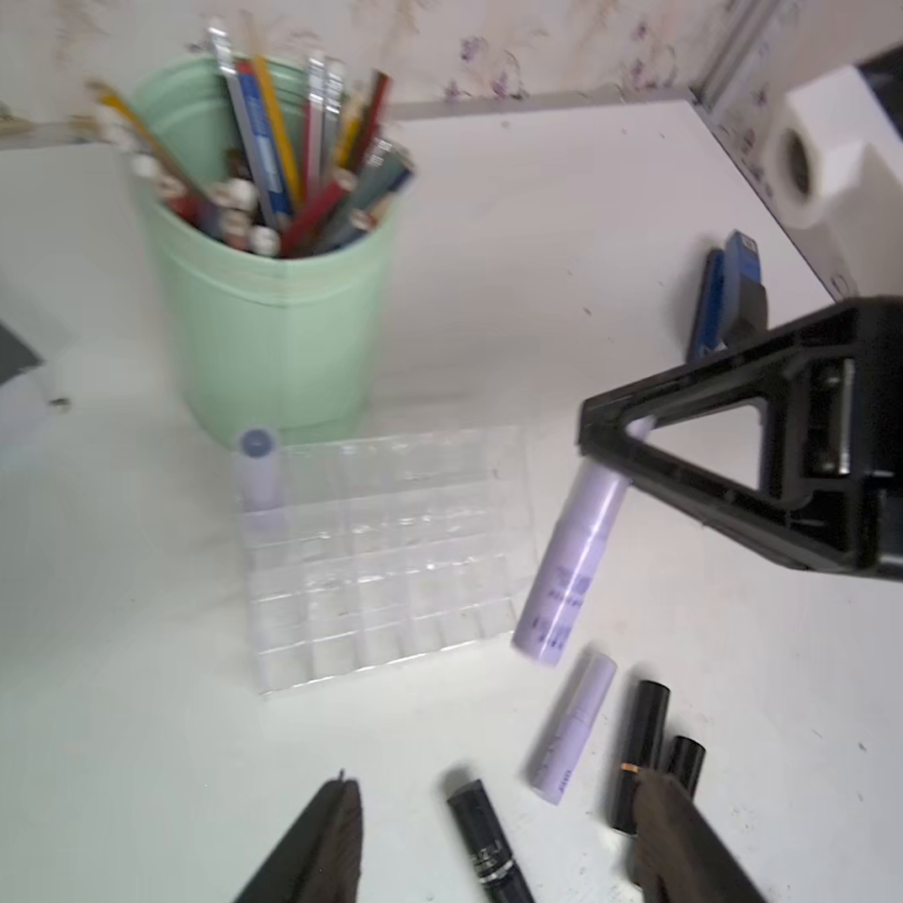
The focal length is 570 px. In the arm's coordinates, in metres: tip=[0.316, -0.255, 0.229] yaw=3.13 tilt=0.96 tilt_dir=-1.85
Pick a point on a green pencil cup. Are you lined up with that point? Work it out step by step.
Green pencil cup: pixel (274, 325)
Spot straight below the gripper: (350, 781)
Gap right in the picture ≈ -0.060 m
Gap up in the picture ≈ 0.155 m
Picture right, in the arm's axes = (cos(yaw), sin(yaw)) = (cos(3.13), sin(3.13)) = (-1.000, 0.012)
Picture up, in the arm's axes = (-sin(yaw), cos(yaw)) = (-0.012, -1.000)
Move = gap right × picture right + gap up × picture up = -0.060 × (-1.000, 0.012) + 0.155 × (-0.012, -1.000) = (0.058, -0.156) m
New position = tip + move = (0.316, -0.255) + (0.058, -0.156) = (0.374, -0.411) m
Distance to move = √(0.058² + (-0.156)²) = 0.166 m
Lined up (within 0.02 m)? 0.166 ≥ 0.02, so no
